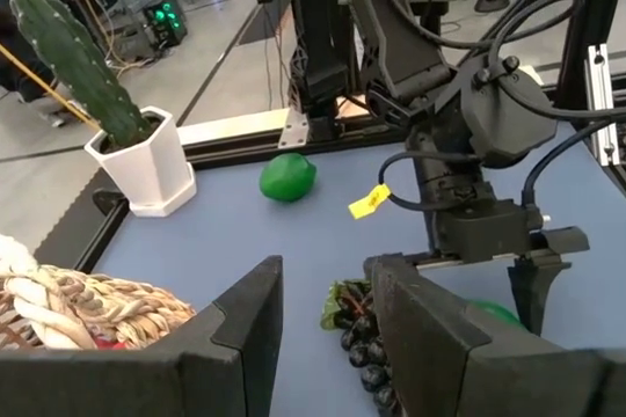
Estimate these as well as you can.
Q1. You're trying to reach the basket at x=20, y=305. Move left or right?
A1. Measured against the claw, the basket at x=20, y=305 lies left.

